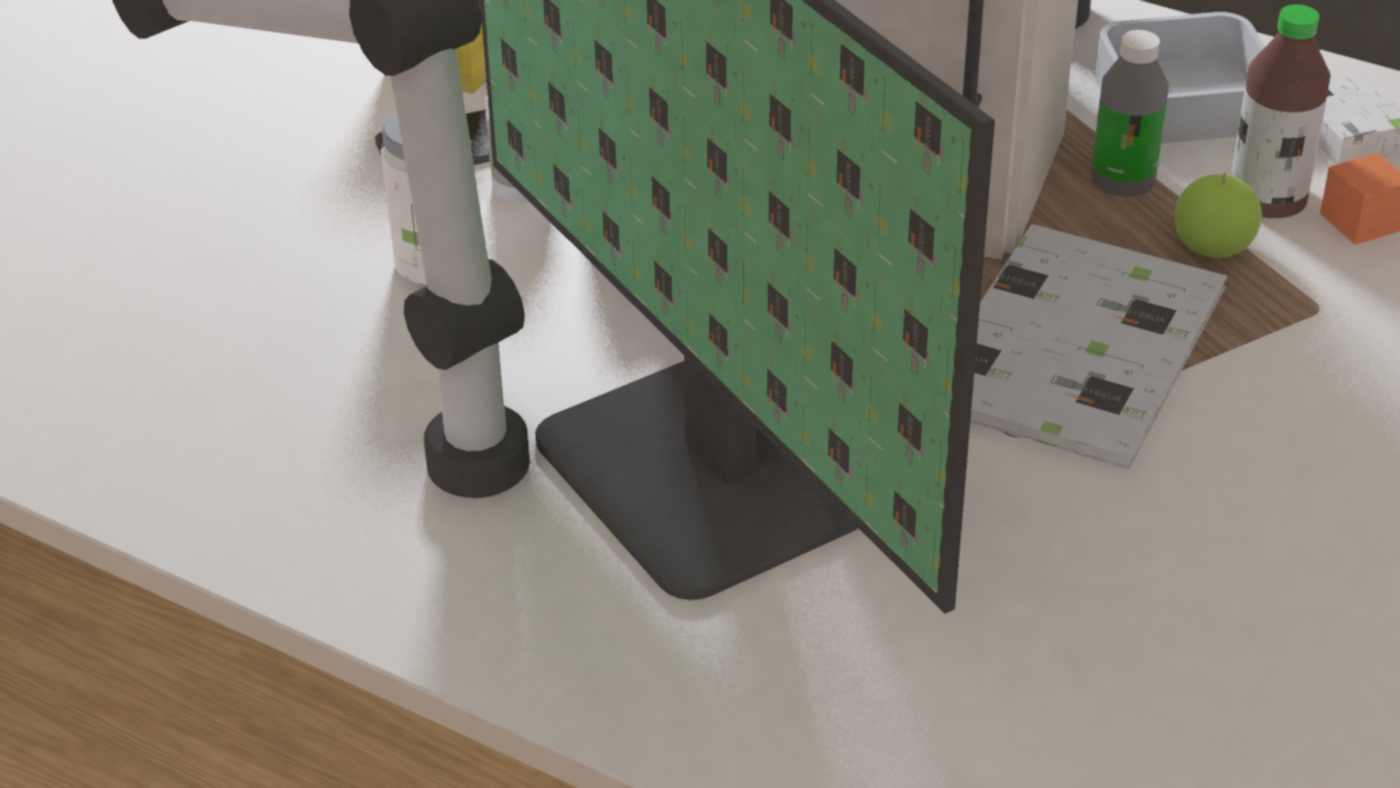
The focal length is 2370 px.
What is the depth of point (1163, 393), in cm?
175.8
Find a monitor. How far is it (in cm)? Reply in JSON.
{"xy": [760, 271], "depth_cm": 150.2}
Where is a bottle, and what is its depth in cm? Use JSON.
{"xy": [1130, 119], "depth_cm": 192.4}
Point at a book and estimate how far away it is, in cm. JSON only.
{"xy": [1086, 343], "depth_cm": 180.5}
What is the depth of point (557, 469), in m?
1.713
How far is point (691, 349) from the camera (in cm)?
163.5
